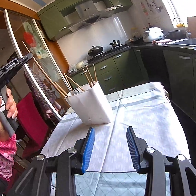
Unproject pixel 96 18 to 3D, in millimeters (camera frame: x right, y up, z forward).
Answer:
(-83, 1524, 1624)

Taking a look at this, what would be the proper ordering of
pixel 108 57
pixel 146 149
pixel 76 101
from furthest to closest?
pixel 108 57
pixel 76 101
pixel 146 149

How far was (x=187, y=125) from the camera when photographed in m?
0.747

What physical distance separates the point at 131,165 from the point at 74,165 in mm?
213

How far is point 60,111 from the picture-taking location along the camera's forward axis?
3.998ft

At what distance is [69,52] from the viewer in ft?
7.006

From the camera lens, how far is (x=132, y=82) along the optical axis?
1.924 metres

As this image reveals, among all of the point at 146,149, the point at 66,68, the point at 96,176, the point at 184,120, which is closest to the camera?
the point at 146,149

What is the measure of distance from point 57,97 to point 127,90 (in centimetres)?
102.0

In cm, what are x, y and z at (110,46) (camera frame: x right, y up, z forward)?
(24.7, 111.9, 209.8)

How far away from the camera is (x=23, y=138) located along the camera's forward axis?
5.921ft

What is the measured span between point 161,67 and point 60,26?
1813 millimetres

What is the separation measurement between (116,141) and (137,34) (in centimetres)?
227.8

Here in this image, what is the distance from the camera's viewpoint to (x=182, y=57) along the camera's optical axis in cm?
57.9

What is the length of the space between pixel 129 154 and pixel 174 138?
5.11 inches

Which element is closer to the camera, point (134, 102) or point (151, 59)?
point (134, 102)

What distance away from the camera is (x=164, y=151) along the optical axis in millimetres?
197

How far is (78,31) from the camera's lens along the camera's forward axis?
1944 millimetres

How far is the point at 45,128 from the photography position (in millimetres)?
1294

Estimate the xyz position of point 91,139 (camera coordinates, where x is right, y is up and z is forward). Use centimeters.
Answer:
(-0.7, -4.3, 10.6)

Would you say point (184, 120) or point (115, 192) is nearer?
point (115, 192)

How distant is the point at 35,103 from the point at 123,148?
1563mm

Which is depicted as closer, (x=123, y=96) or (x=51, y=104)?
(x=123, y=96)
